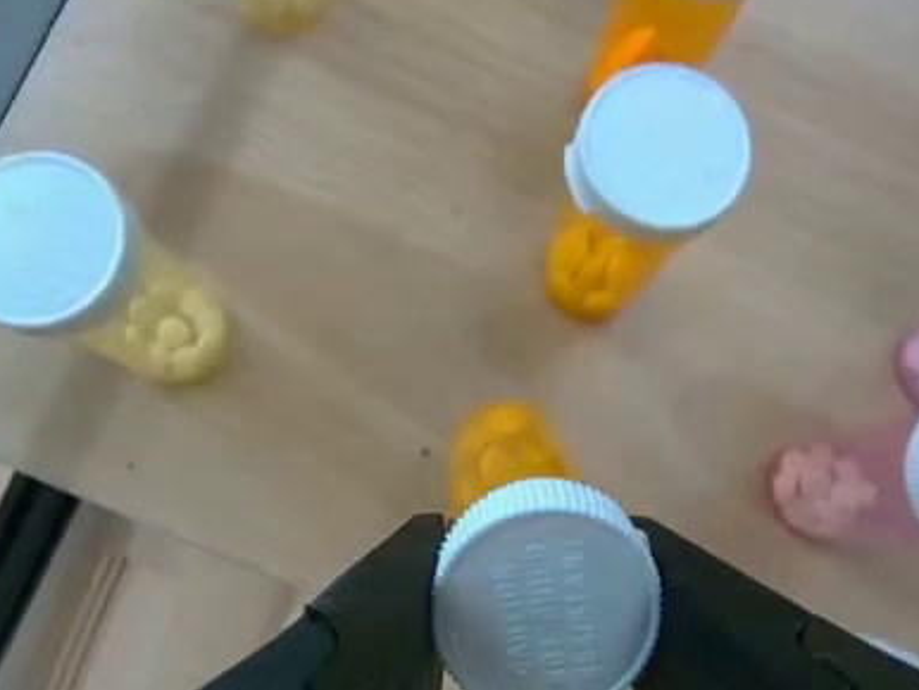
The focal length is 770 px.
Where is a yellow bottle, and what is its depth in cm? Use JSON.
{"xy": [655, 153], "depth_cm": 11.1}
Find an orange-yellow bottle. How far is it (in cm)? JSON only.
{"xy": [684, 36], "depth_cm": 13.8}
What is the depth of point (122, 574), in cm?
29.9
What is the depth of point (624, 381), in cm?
16.6
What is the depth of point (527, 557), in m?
0.08
